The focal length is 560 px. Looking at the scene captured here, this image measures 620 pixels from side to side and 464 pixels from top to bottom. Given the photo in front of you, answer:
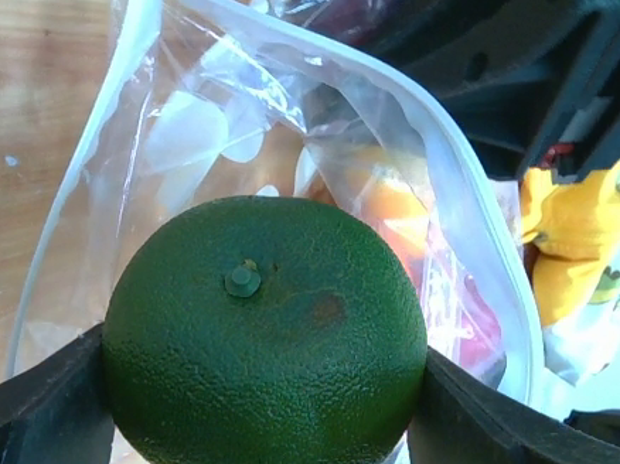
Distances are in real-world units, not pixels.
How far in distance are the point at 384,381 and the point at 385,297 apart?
17mm

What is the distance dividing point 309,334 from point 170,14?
0.426 feet

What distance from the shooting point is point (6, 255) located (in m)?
0.158

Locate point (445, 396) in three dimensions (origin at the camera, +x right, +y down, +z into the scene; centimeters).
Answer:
(2.6, 3.2, 10.8)

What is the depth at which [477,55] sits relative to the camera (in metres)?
0.164

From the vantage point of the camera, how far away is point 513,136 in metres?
0.192

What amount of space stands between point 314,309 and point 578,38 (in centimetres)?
9.6

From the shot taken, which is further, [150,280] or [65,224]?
[65,224]

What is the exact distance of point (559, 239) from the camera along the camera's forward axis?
1.567 feet

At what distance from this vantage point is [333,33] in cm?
21.7

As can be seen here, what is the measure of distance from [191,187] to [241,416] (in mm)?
118

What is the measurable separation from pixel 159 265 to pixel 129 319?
1.3 cm

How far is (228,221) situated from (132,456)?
0.141 meters

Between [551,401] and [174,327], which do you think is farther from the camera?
[551,401]

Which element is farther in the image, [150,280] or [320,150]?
[320,150]

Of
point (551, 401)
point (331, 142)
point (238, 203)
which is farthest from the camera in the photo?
point (551, 401)

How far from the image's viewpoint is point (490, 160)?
0.694 feet

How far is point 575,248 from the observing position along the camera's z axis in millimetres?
475

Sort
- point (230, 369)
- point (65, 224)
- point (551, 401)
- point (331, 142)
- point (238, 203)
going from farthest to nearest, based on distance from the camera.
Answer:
1. point (551, 401)
2. point (331, 142)
3. point (65, 224)
4. point (238, 203)
5. point (230, 369)

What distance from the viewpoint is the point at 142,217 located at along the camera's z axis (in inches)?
7.53

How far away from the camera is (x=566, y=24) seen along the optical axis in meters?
0.136

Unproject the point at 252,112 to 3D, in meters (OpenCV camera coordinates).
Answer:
(-0.022, -0.044, 0.210)

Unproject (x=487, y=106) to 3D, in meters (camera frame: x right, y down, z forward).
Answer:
(0.059, -0.041, 0.192)
